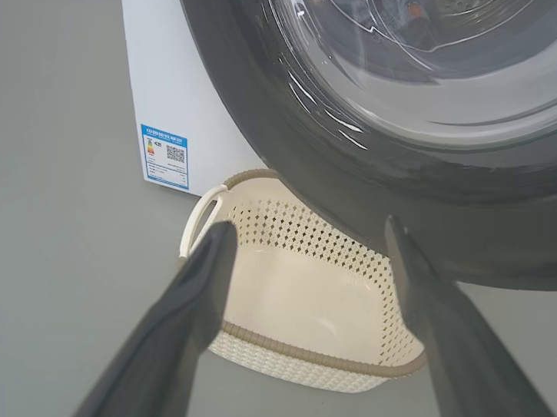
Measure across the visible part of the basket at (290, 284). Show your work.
Physical span ≈ 26.4 cm
Opposite edges: (245, 172), (333, 390)
Span in the image = √((333 − 245)² + (390 − 172)²) = 235 px
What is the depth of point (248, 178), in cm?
48.0
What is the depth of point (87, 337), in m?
0.42
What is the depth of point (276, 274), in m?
0.54
